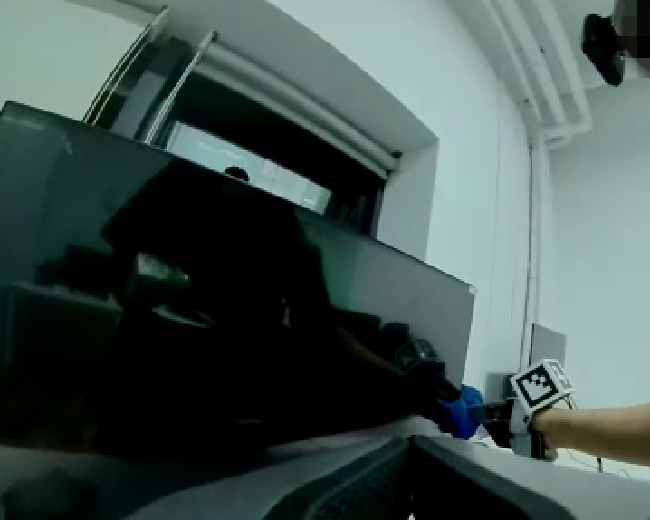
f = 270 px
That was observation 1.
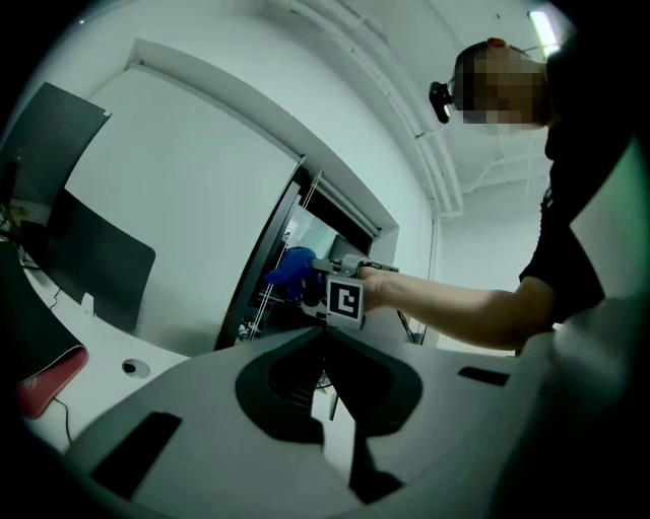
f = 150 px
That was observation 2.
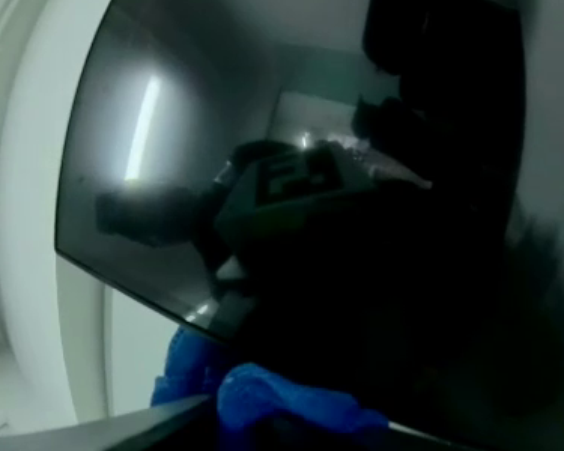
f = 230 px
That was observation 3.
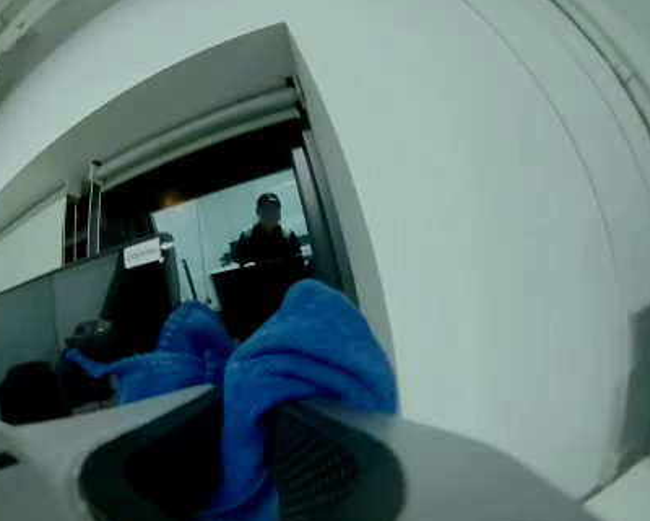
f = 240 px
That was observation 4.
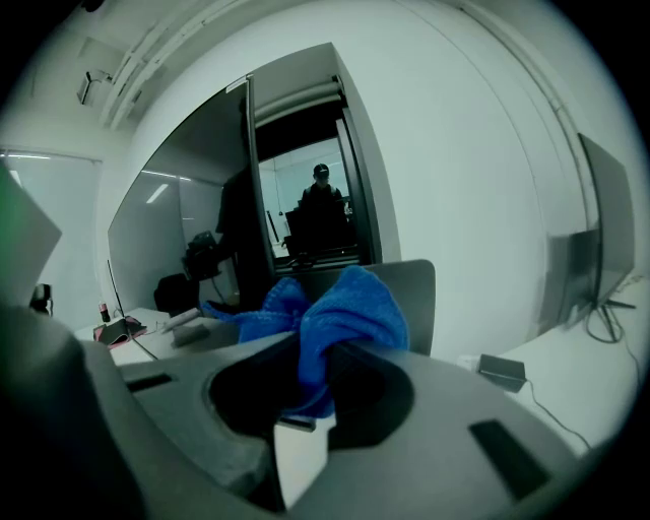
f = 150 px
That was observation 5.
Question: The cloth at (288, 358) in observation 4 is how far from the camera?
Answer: 0.093 m.

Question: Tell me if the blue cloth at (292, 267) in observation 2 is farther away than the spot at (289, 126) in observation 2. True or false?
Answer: False.

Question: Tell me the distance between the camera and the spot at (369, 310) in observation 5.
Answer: 0.091 m.

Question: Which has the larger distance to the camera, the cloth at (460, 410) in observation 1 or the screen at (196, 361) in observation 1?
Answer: The cloth.

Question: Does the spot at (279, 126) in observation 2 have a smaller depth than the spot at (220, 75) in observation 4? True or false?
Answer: False.

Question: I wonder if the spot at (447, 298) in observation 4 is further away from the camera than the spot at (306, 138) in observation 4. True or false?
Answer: False.

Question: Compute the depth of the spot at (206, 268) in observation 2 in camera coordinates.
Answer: 0.508 m.

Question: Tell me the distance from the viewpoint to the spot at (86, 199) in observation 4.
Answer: 0.625 m.

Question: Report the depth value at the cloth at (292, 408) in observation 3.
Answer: 0.053 m.

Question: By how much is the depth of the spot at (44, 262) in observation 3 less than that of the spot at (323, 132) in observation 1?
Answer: 0.390 m.

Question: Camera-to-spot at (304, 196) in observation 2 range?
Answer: 0.931 m.

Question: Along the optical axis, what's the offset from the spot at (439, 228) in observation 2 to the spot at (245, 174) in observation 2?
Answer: -1.302 m.

